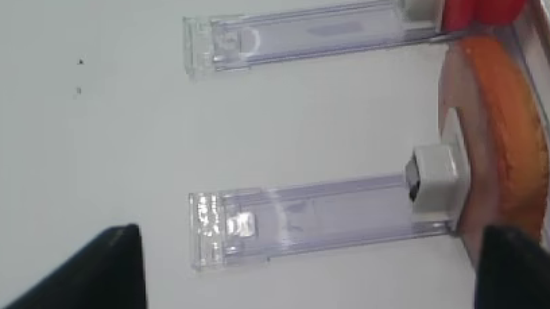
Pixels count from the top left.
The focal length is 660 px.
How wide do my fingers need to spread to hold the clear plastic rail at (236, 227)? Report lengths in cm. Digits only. 3.3
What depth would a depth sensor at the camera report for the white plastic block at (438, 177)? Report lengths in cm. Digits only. 28.8
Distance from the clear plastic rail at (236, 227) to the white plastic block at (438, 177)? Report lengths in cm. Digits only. 10.4
